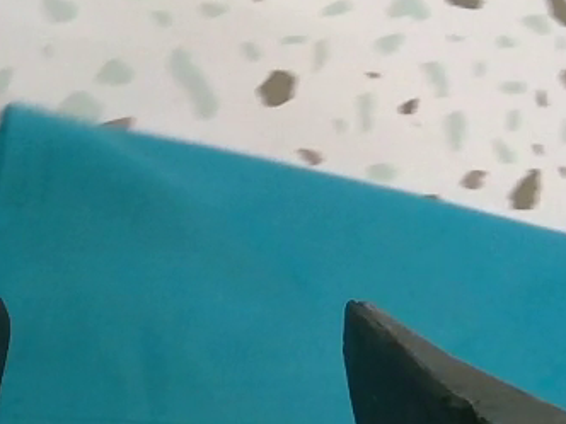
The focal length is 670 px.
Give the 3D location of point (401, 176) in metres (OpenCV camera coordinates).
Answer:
(0.054, -0.017, 0.314)

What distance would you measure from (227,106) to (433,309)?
130 mm

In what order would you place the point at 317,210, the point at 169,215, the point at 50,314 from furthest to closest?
1. the point at 317,210
2. the point at 169,215
3. the point at 50,314

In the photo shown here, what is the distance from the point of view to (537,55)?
1.163 feet

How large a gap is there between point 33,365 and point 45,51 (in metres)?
0.12

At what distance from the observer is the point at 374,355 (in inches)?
4.94

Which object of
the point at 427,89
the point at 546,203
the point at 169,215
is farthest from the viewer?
the point at 546,203

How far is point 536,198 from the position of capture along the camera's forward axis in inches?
13.59

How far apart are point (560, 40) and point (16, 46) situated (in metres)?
0.27

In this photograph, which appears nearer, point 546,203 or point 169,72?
point 169,72

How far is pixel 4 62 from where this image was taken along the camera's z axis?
0.803 ft

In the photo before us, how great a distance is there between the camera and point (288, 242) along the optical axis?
28.3 cm

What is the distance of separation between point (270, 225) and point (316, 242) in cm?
2.2

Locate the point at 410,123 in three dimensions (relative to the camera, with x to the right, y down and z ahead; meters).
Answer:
(0.058, -0.042, 0.318)

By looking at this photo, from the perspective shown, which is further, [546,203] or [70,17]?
[546,203]

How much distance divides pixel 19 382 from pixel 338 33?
20.2 centimetres

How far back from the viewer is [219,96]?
0.919ft

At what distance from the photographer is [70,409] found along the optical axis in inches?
9.50

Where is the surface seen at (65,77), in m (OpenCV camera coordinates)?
(-0.086, -0.053, 0.254)

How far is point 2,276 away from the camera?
0.23 metres

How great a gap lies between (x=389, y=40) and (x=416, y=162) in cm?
5.9

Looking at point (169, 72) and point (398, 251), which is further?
point (398, 251)

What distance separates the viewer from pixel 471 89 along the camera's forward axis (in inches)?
13.19
